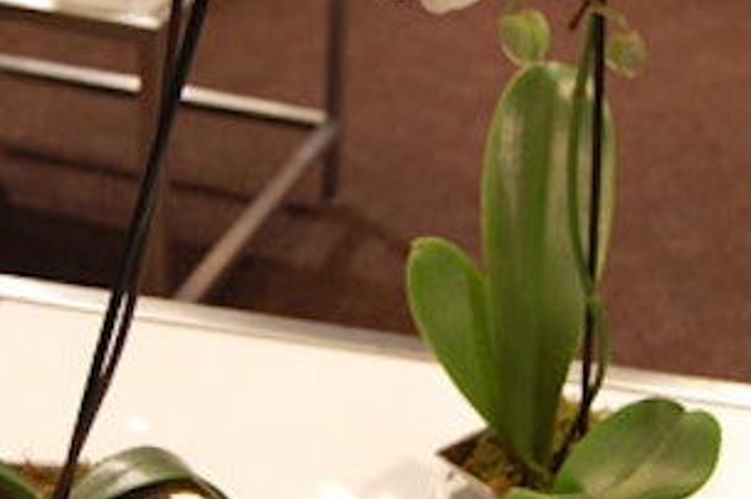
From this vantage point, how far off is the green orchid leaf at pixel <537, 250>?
Depth: 1.31 m.
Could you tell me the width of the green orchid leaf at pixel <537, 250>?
Somewhere near 0.06 m.
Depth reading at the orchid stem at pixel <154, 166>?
It's about 1.14 m away.
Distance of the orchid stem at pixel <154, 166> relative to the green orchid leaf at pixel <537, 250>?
The distance is about 0.25 m.
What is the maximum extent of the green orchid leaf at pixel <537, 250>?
Around 0.21 m, longest side.
